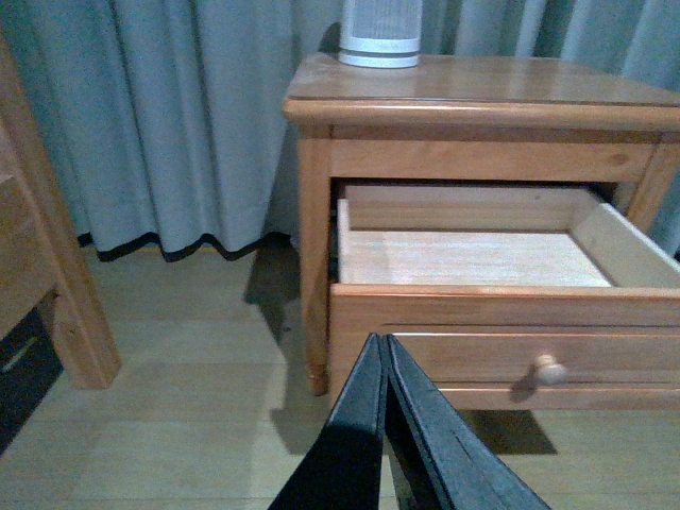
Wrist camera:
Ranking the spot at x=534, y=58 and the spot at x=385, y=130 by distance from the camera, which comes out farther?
The spot at x=534, y=58
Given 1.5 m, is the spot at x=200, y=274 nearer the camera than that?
Yes
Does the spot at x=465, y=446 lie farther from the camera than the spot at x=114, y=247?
No
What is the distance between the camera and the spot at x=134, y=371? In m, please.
About 0.750 m
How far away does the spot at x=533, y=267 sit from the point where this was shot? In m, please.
About 0.515 m
